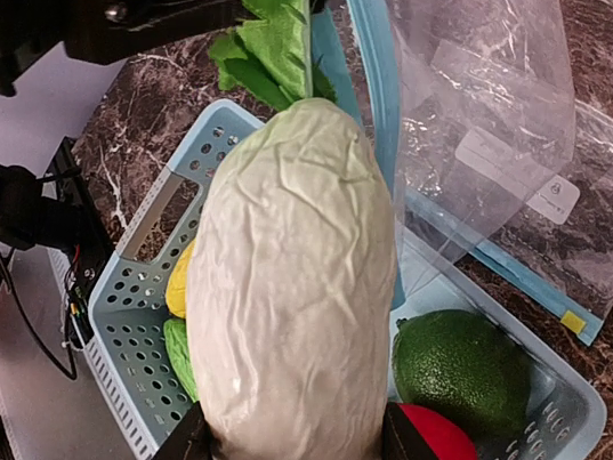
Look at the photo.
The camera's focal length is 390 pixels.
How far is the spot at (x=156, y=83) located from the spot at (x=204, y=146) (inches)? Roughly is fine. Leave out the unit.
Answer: 10
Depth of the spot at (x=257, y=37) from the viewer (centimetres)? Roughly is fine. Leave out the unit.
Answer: 10
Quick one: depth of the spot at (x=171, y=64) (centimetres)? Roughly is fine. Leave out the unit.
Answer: 45
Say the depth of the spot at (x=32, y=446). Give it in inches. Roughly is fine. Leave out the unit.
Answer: 18
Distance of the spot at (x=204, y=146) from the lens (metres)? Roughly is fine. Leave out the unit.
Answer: 0.27
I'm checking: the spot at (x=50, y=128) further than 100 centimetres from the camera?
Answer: nope
